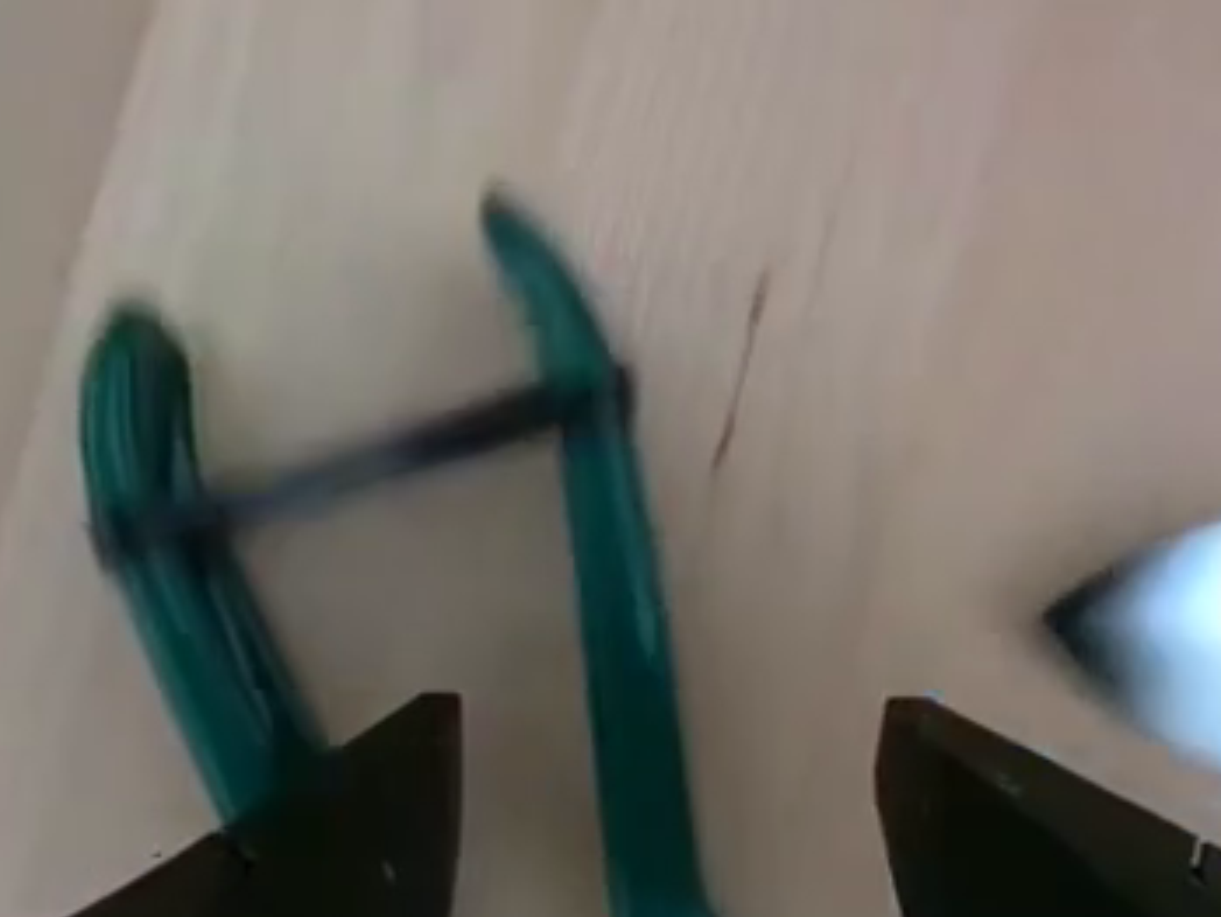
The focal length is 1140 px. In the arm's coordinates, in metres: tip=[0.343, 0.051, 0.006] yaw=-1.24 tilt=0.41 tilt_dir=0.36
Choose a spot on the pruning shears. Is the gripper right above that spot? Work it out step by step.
Pruning shears: at (589, 537)
Where the gripper would land: (659, 733)
Error right in the picture ≈ -0.008 m
Error up in the picture ≈ 0.021 m
Picture right, in the arm's axes = (cos(yaw), sin(yaw)) = (cos(-1.24), sin(-1.24)) = (0.325, -0.946)
Picture up, in the arm's axes = (-sin(yaw), cos(yaw)) = (0.946, 0.325)
Move = error right × picture right + error up × picture up = -0.008 × (0.325, -0.946) + 0.021 × (0.946, 0.325) = (0.017, 0.014) m
New position = tip + move = (0.343, 0.051) + (0.017, 0.014) = (0.360, 0.065) m
Distance to move = √(0.017² + 0.014²) = 0.022 m
Lined up (within 0.02 m)? 0.022 ≥ 0.02, so no
